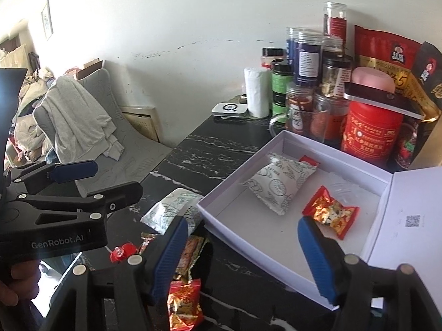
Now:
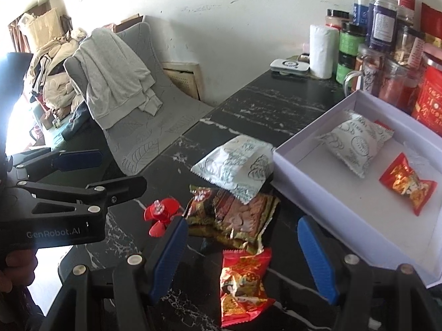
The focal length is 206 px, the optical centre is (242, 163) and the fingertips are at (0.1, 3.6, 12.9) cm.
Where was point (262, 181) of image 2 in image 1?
[192, 227]
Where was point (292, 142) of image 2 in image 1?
[214, 193]
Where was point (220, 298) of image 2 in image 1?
[168, 317]
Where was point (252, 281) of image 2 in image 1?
[188, 303]
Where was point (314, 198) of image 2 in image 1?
[232, 239]
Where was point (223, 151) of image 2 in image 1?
[161, 205]
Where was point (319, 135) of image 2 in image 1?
[242, 182]
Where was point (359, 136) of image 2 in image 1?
[276, 179]
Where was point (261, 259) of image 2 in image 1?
[194, 287]
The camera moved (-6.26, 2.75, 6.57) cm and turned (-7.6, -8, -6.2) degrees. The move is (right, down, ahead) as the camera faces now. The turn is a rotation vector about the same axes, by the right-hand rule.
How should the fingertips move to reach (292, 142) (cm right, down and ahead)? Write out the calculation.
Match in image 1: (214, 193)
Lens distortion: small
Without the rotation = (214, 193) rotated by (7.6, 8, 6.2) degrees = (242, 164)
Disparity in x = 242 - 292 = -50 px
Pixels from centre = 242 - 242 = 0 px
Depth = (focal length * move right - pixels from centre * move ahead) / disparity = (206 * (-6.26) - 0 * 6.57) / (-50) = (-1289.56 - 0) / (-50) = -1289.56 / (-50) = 25.8 cm
Right of the camera: about 6.4 cm
Down from the camera: about -2.8 cm
From the fingertips = (right, down, depth) - fingertips = (6.4, -2.8, 25.8) - (0.1, 3.6, 12.9) = (6.3, -6.4, 12.9) cm
Between the fingers? no
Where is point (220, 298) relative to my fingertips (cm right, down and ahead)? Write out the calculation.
Match in image 1: (168, 317)
Lens distortion: too large to triangulate
Depth: about 18.2 cm
Right of the camera: about -2.4 cm
Down from the camera: about 14.2 cm
From the fingertips = (right, down, depth) - fingertips = (-2.4, 14.2, 18.2) - (0.1, 3.6, 12.9) = (-2.5, 10.6, 5.3) cm
Between the fingers? no
